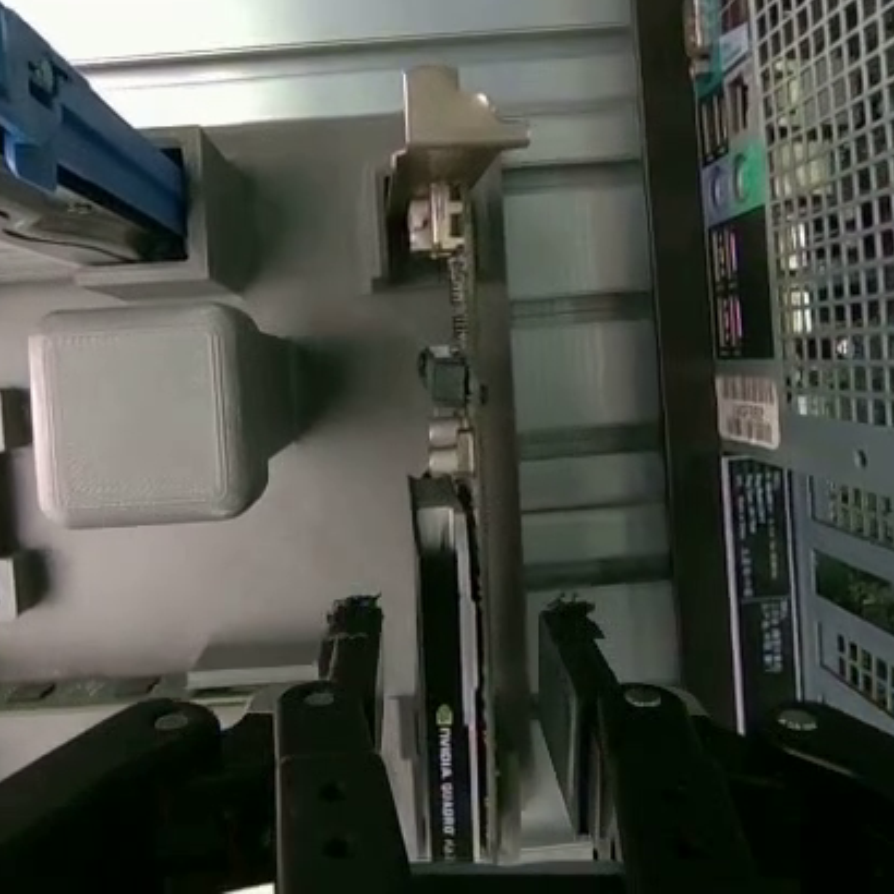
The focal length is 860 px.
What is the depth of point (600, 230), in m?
0.257
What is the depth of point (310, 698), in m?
0.105
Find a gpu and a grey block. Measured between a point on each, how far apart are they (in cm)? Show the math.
Gpu: pixel (448, 589), depth ~ 17.8 cm
Grey block: pixel (145, 417), depth ~ 11.1 cm
Difference across the image ~ 5.7 cm
Depth difference = 17.8 - 11.1 = 6.7 cm
Straight-line distance = sqrt(difference across the image**2 + depth difference**2) = sqrt(5.7**2 + 6.7**2) = 8.8 cm
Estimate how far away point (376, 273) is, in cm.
21.2
